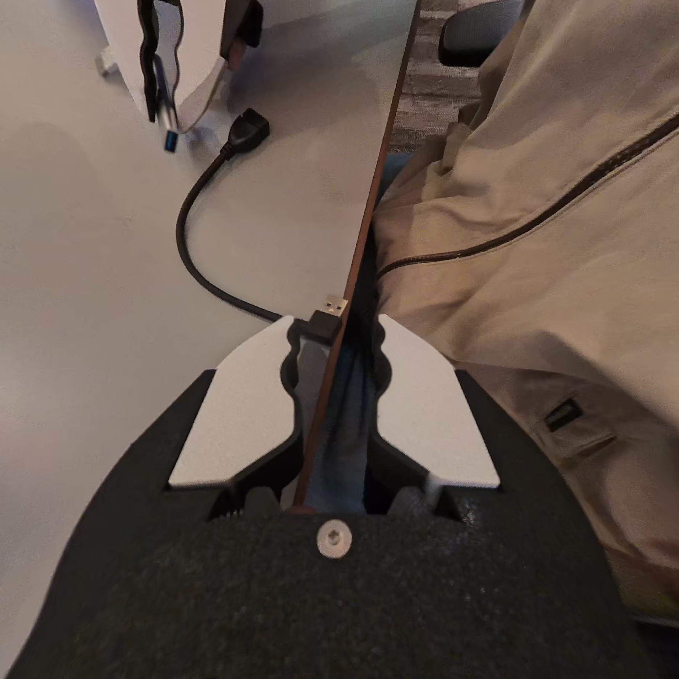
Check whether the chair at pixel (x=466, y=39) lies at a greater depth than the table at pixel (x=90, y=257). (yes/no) Yes.
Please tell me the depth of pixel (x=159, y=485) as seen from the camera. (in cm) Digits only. 6.1
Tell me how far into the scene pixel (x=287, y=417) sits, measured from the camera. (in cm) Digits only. 7.6
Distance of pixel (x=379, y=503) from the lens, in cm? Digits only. 15.7
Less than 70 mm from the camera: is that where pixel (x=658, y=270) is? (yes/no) No.
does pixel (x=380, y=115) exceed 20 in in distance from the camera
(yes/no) No.
